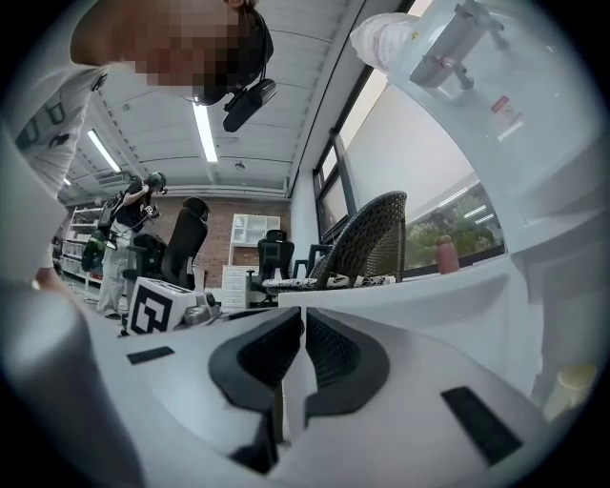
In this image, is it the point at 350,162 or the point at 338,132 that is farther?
the point at 338,132

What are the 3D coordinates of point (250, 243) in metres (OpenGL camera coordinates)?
(-1.146, -0.109, -2.847)

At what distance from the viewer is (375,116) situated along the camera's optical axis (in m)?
1.096

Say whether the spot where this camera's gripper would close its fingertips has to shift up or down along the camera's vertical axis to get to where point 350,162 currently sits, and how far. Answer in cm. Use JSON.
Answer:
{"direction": "up", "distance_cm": 97.2}

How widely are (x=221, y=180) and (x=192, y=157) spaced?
0.894 m

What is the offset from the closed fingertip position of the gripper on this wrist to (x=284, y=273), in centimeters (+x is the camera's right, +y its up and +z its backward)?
(-27.4, -40.3, -173.6)

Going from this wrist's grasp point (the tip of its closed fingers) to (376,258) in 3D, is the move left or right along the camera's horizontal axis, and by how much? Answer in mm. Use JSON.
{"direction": "right", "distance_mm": 286}

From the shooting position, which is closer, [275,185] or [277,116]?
[277,116]

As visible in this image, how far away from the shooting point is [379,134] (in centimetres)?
107.5

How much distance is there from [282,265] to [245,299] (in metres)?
0.954

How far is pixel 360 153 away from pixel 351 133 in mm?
471

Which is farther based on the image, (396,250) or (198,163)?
(198,163)

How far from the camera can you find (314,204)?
2487 millimetres

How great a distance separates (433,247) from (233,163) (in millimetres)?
3458

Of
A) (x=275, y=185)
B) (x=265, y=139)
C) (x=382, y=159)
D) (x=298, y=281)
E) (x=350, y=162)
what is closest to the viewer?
(x=298, y=281)

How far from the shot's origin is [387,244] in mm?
483

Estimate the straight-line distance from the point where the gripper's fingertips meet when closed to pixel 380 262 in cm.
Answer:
48.4

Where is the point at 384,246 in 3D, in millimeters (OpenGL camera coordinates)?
(292, -30, -497)

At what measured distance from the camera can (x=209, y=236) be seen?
2.834 metres

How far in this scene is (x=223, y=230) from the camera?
116.81 inches

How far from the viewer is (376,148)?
1.147 meters

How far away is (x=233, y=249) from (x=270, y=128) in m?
2.437

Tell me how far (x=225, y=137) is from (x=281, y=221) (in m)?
2.106

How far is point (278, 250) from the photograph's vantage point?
1851 mm

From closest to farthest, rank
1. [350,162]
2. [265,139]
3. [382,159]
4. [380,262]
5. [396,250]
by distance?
[396,250], [380,262], [382,159], [350,162], [265,139]

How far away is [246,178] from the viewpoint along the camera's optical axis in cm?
317.9

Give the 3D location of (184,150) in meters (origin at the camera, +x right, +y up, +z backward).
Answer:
(-2.436, 1.769, -2.104)
